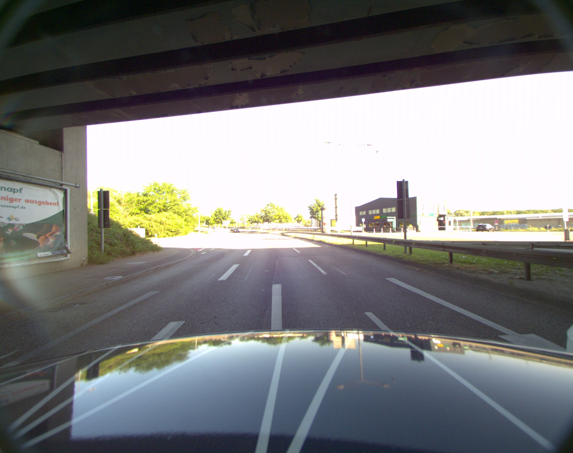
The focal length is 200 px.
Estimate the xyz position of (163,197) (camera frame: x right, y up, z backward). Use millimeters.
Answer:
(-33052, 8259, -53767)

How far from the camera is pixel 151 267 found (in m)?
8.96

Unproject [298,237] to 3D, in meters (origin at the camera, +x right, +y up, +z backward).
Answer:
(1.70, -1.38, -30.56)

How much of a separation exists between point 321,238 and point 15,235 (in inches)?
846

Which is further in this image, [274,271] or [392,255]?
[392,255]

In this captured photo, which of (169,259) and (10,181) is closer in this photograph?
(10,181)

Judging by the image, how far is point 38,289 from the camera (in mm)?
5688

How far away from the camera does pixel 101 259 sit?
8876 millimetres

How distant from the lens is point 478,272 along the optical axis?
593 cm

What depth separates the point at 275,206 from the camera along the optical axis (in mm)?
60218

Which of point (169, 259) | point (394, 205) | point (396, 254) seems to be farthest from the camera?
point (394, 205)

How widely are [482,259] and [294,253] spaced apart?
912 centimetres

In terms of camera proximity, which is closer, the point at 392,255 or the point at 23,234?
the point at 23,234

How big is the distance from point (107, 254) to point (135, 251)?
1.56 meters

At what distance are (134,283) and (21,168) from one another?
499 cm

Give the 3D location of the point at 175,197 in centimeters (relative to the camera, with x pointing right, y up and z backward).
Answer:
(-2870, 797, -5143)

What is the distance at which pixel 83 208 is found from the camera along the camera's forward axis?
327 inches

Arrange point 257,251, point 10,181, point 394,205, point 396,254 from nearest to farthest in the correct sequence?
point 10,181 < point 396,254 < point 257,251 < point 394,205

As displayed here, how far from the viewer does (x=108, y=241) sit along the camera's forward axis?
1132 centimetres

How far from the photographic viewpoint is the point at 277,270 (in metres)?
8.00

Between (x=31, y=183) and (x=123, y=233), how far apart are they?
8.26m

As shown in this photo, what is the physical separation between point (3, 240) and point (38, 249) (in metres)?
0.89

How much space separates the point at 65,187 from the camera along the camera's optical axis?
7.05 metres
